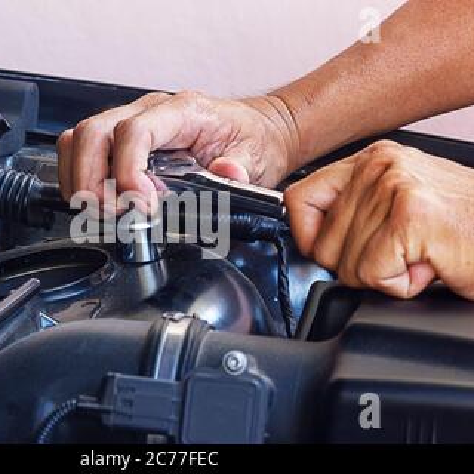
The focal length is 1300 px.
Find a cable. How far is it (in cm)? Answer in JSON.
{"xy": [279, 242], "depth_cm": 88.9}
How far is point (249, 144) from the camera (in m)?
1.072
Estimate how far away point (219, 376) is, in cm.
61.7
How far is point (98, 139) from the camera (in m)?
0.946
